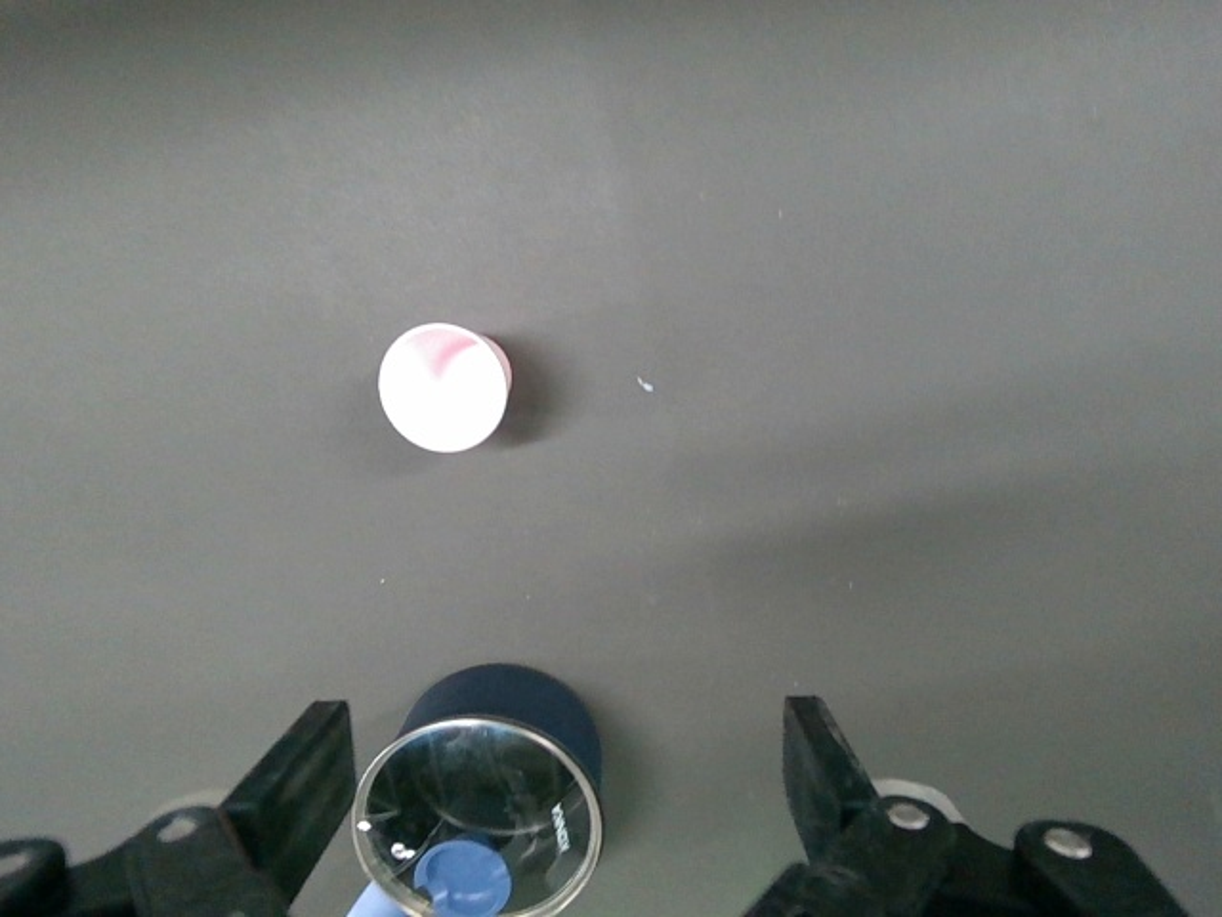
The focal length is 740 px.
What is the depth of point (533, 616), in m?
0.561
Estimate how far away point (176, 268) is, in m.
0.507
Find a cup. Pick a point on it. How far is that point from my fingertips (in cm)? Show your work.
Where the fingertips would meet: pixel (570, 746), depth: about 16.4 cm
Cup: pixel (443, 377), depth: about 46.2 cm
Ahead = object depth - fingertip depth = 46.2 - 16.4 = 29.8 cm
Right of the fingertips: about -9.8 cm
Down from the fingertips: about -11.8 cm
Straight-line distance = sqrt(ahead^2 + right^2 + down^2) = sqrt(29.8^2 + (-9.8)^2 + (-11.8)^2) = 33.5 cm
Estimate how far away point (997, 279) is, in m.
0.495
